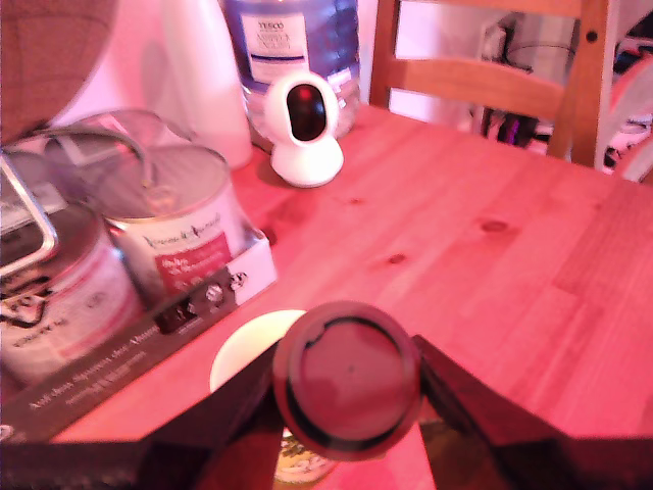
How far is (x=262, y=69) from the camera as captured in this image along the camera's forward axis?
0.524 m

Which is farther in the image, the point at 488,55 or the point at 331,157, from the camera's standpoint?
the point at 488,55

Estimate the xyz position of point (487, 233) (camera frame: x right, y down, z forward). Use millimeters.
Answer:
(156, -16, 457)

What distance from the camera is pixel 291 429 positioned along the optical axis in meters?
0.104

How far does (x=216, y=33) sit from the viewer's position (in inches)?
18.91

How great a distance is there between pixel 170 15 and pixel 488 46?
1.034 metres

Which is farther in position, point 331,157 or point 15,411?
point 331,157

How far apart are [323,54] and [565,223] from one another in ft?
1.041

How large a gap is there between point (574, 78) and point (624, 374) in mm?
362

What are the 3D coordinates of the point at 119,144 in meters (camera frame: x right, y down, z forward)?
(-0.174, -0.087, 0.385)

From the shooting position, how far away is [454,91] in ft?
2.365

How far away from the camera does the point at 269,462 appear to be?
0.341 feet

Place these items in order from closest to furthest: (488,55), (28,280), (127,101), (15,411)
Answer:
(28,280) < (15,411) < (127,101) < (488,55)

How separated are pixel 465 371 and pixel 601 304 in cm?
34.3

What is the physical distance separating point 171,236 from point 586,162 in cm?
50.2

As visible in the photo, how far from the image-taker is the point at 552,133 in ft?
2.167

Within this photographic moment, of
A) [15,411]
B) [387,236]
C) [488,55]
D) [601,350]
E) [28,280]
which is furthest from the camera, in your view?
[488,55]

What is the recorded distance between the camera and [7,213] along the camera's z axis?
31.4 cm

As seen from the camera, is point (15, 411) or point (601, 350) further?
point (601, 350)

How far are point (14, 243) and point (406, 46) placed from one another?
2.681 ft

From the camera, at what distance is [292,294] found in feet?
1.352

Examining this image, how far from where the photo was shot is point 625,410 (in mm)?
315

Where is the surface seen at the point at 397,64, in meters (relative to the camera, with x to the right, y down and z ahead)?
(0.110, -0.299, 0.749)
